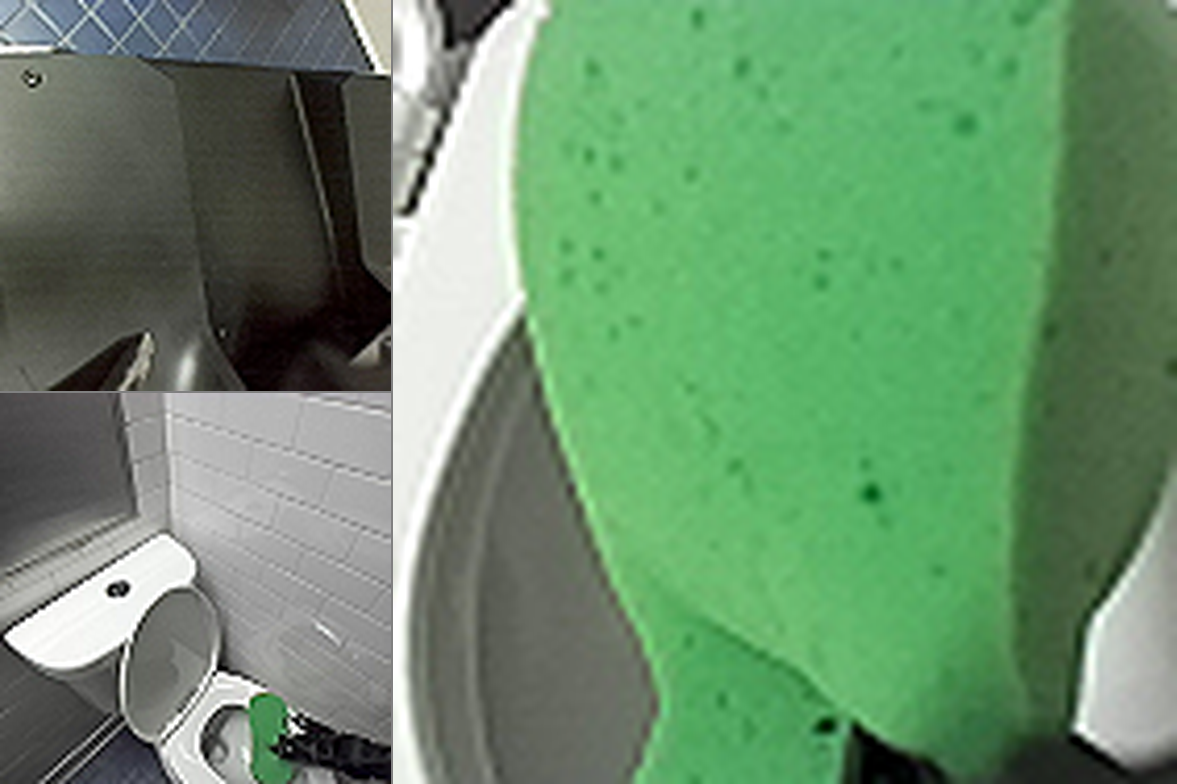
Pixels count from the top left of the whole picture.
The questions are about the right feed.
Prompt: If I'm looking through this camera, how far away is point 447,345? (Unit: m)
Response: 0.266 m

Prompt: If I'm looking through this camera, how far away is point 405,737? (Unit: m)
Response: 0.253 m

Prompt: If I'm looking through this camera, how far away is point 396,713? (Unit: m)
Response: 0.256 m

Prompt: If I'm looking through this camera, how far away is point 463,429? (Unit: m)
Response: 0.265 m

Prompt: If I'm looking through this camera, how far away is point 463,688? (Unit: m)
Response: 0.289 m

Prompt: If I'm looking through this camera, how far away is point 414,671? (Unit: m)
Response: 0.263 m

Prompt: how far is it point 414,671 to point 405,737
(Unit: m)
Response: 0.022 m

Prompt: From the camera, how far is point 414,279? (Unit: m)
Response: 0.275 m

